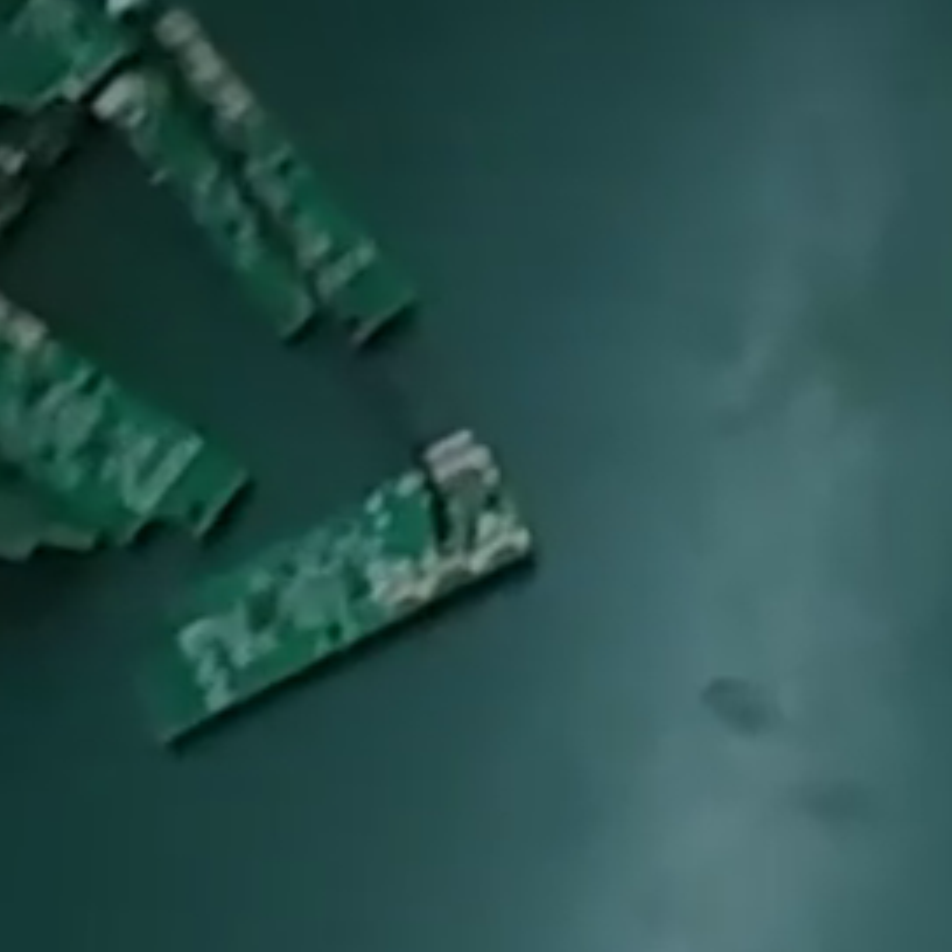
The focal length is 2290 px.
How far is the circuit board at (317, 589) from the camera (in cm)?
38.5
